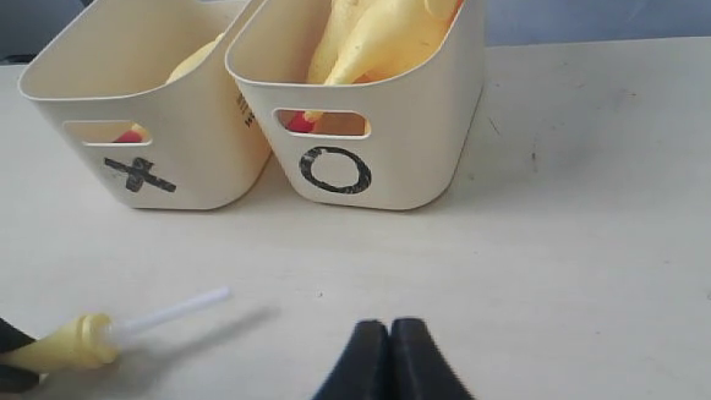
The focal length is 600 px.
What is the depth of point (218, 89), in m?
0.50
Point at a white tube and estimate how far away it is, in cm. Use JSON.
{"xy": [124, 332], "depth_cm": 48.1}
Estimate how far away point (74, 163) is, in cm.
68.0
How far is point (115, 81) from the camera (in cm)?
62.0
